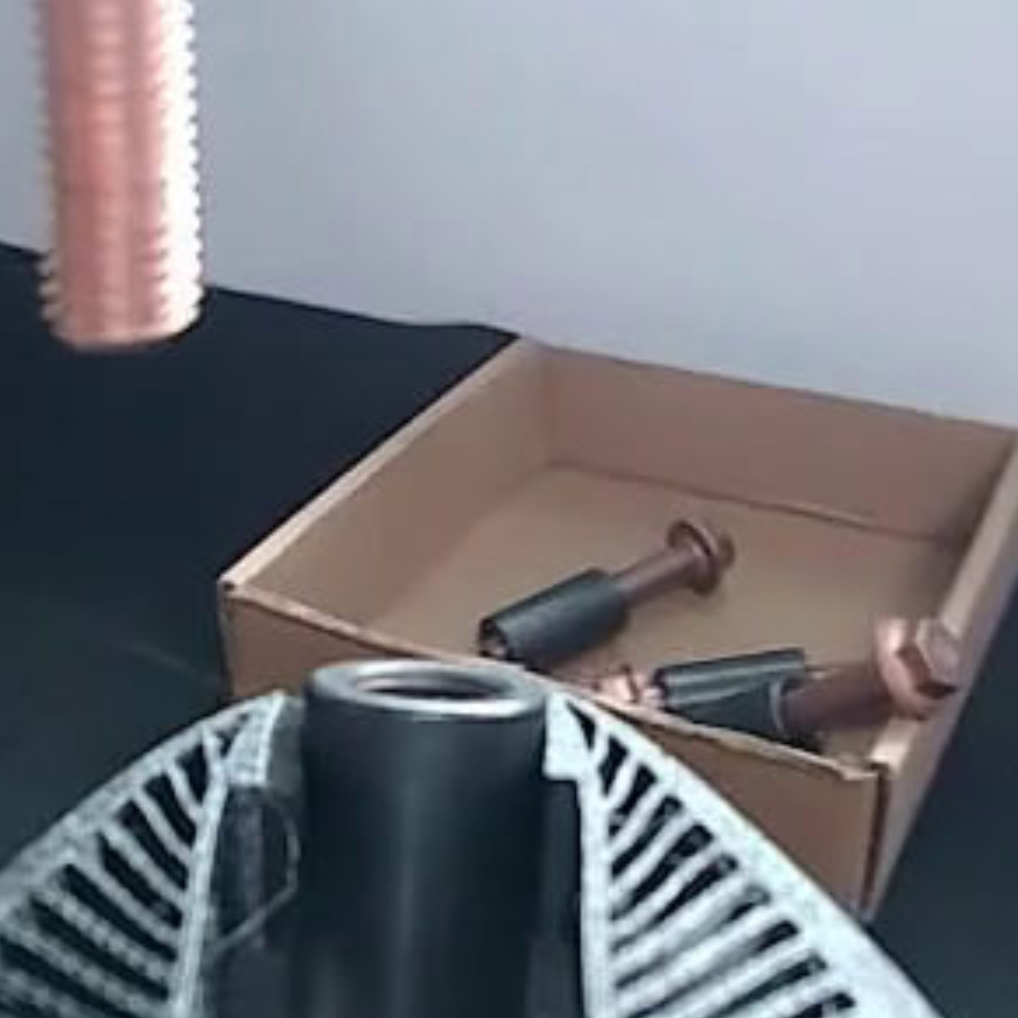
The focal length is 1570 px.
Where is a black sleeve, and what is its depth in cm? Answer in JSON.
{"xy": [428, 907], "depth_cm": 11.9}
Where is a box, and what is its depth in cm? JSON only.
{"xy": [960, 624], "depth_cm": 32.6}
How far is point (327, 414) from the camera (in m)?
0.500
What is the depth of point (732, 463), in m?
0.440
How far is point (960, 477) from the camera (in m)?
0.410
